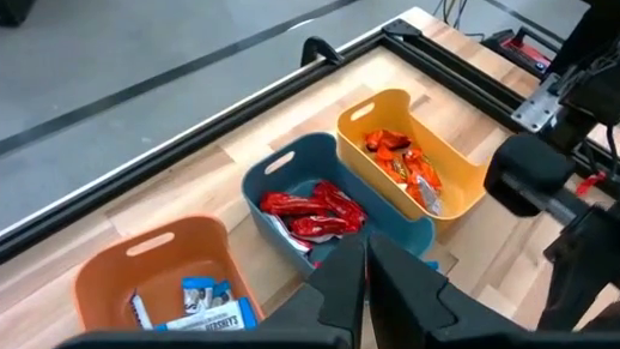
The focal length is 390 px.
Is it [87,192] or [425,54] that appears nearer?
[87,192]

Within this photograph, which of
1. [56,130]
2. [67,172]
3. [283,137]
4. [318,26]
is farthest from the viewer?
[318,26]

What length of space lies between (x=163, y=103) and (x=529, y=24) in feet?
7.991

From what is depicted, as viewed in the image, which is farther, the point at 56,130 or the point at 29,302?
the point at 56,130

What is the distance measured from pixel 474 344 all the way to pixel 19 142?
195.9cm

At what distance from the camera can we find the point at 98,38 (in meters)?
2.049

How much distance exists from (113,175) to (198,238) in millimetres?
162

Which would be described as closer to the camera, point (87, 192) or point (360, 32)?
point (87, 192)

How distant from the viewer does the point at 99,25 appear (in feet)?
6.922

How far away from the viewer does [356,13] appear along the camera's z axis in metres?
2.469

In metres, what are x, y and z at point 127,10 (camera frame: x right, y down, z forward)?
(-1.018, -0.917, 2.223)

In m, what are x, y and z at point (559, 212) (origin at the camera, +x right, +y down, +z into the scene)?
(0.145, 0.022, 0.216)

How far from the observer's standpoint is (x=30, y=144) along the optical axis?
1.599 metres

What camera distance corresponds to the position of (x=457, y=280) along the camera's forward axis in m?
0.476

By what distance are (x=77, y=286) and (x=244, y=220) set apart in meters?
0.197

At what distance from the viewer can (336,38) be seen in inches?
89.84

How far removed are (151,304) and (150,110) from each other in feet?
5.011

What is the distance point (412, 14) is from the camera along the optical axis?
82.8cm

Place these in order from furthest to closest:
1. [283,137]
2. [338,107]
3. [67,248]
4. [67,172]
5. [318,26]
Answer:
[318,26] → [67,172] → [338,107] → [283,137] → [67,248]

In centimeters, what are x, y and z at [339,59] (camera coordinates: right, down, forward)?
(5.2, -20.1, 68.0)

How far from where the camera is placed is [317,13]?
2.423m

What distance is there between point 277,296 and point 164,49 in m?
1.927

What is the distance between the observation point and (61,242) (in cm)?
45.7
